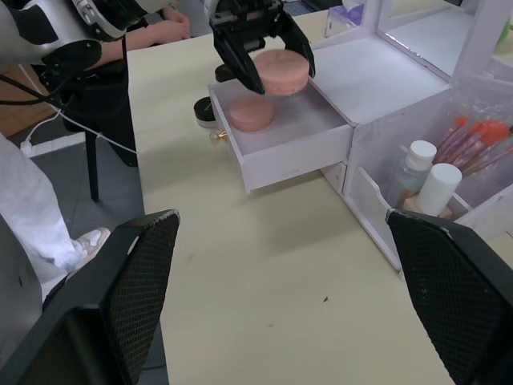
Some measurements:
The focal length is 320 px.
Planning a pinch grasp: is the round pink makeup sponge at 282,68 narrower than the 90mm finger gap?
yep
